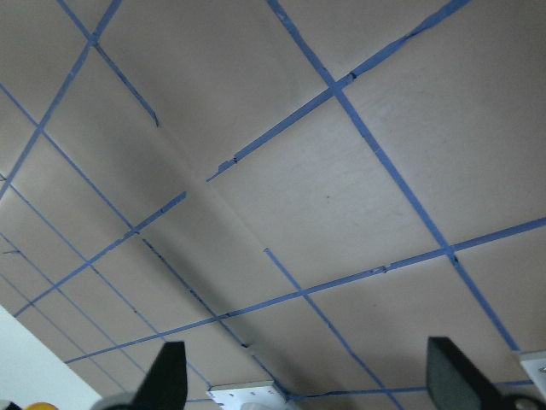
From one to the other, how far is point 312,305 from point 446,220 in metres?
0.277

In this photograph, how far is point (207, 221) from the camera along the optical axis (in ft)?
2.125

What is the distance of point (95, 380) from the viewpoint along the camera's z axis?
1.372 m

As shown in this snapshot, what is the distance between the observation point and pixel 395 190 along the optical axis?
0.473 m

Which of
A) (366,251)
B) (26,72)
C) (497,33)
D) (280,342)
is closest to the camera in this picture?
(497,33)

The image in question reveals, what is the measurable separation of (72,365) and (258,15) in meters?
1.406

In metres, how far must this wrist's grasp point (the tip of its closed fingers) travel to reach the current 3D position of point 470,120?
0.329

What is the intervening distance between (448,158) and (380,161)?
0.239 feet

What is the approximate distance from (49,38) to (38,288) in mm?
804

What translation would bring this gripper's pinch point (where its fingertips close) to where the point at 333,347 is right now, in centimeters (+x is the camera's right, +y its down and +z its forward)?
(9.1, 19.2, 53.6)

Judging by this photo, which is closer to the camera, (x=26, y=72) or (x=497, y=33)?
(x=497, y=33)

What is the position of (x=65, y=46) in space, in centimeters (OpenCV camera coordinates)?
(-29.9, -22.6, 56.5)

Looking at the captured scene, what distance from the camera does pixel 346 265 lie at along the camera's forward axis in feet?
1.880

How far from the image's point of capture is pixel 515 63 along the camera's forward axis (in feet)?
1.152

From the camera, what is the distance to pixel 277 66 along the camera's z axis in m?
0.447

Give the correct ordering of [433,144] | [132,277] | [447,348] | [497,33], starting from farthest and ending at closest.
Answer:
[132,277], [433,144], [497,33], [447,348]

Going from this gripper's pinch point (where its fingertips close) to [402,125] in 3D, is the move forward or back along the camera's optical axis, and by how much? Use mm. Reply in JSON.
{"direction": "forward", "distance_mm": 265}

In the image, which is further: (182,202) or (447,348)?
(182,202)

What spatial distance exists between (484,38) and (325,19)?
14.8 centimetres

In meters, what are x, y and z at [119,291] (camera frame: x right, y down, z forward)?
(-0.361, 0.201, 0.921)

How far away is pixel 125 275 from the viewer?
34.03 inches

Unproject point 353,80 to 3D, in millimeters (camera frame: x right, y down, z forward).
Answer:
(83, -131, 420)

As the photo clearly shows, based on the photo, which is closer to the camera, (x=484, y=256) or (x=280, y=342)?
(x=484, y=256)

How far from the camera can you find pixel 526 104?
1.198ft

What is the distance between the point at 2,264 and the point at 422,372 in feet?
3.726

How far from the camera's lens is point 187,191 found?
62.8 cm

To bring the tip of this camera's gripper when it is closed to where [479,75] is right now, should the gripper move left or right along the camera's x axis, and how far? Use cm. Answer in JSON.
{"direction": "right", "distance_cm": 17.9}
